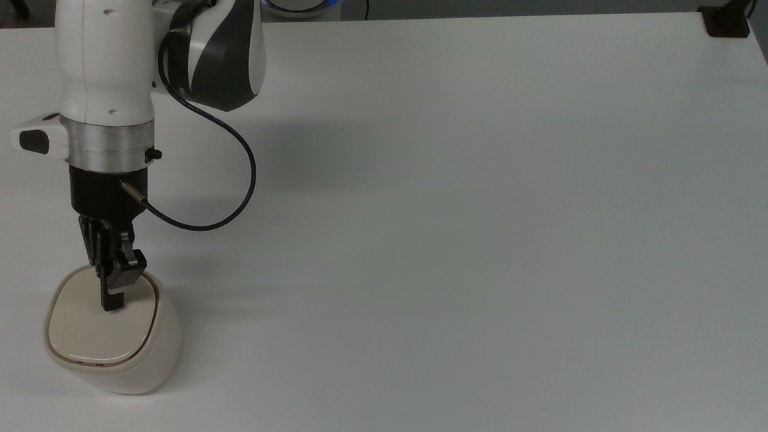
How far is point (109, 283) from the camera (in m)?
0.668
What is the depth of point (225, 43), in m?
0.613
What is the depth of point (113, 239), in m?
0.638
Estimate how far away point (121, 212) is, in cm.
62.8
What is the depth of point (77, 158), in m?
0.591
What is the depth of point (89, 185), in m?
0.608
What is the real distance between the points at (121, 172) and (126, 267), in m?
0.096
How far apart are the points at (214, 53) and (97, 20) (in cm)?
11.6
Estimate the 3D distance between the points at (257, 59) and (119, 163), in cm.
17.4
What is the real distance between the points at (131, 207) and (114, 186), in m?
0.032
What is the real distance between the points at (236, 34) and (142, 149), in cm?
14.7
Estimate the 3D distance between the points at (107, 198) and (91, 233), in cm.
7.1
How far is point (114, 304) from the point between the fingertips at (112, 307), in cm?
1.6
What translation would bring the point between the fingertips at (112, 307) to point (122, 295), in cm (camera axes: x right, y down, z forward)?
1.7, -1.6, -1.5
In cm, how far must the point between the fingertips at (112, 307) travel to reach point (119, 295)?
2.8
